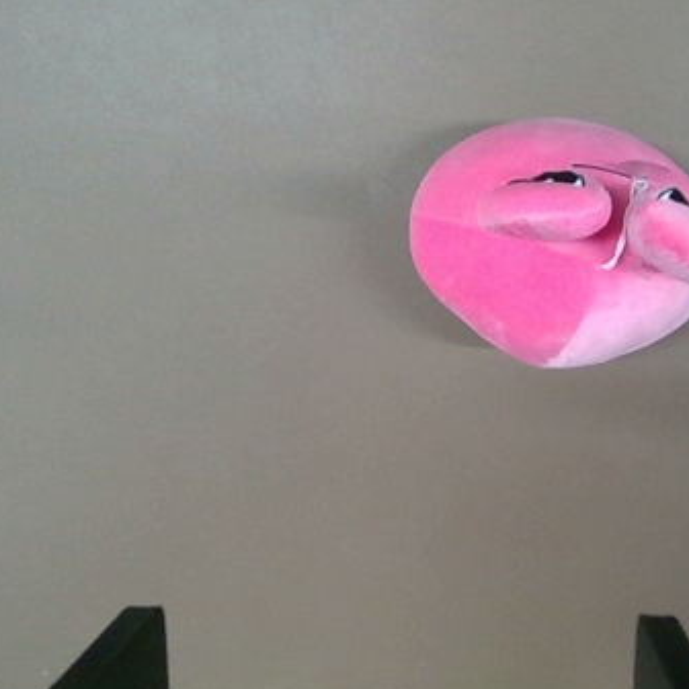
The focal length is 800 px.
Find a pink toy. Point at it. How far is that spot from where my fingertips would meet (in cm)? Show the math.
Where the fingertips would meet: at (401, 664), depth ~ 16.4 cm
Pink toy: at (571, 242), depth ~ 39.0 cm
Forward = object depth - fingertip depth = 39.0 - 16.4 = 22.6 cm
Right of the fingertips ~ 6.9 cm
Down from the fingertips ~ -12.1 cm
Distance = sqrt(forward**2 + right**2 + down**2) = sqrt(22.6**2 + 6.9**2 + (-12.1)**2) = 26.5 cm
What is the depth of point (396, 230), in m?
0.548
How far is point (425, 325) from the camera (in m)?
0.565
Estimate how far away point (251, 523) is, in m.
0.616
